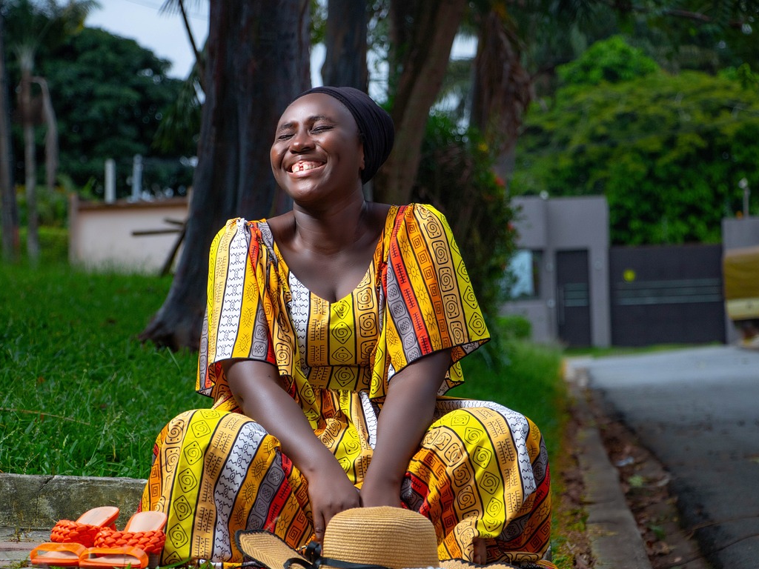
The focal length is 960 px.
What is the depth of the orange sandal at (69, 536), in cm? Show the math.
Endpoints: (31, 562), (118, 508)
Physical span: about 25.7 cm
Span in pixels = sqrt((118 - 31)^2 + (562 - 508)^2) = 102 px
Depth = focal length * physical span / span in pixels = 960 * 25.7 / 102 = 241.9 cm
